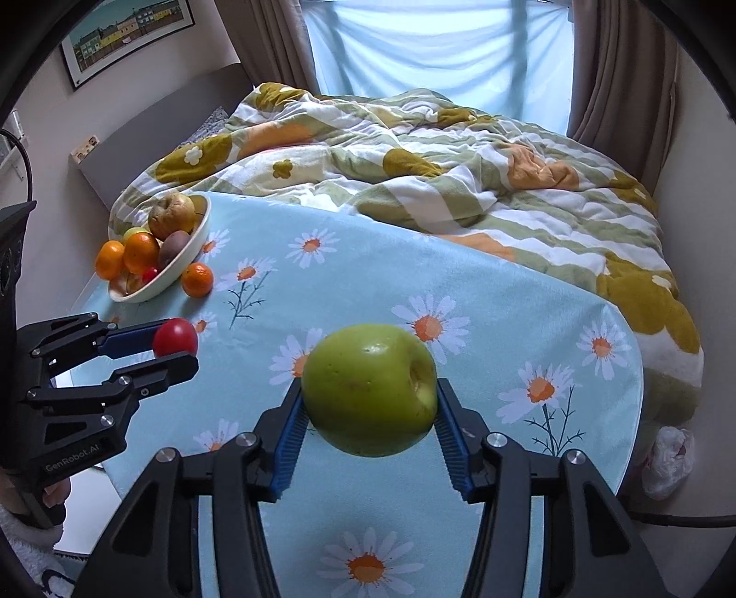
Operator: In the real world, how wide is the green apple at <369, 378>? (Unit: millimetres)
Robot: roughly 49 millimetres
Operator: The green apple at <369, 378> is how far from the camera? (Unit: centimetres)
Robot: Somewhere near 8.6 centimetres.
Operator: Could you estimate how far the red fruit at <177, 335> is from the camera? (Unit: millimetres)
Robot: 138 millimetres from the camera.
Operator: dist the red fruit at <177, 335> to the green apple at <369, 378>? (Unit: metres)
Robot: I get 0.124 metres.
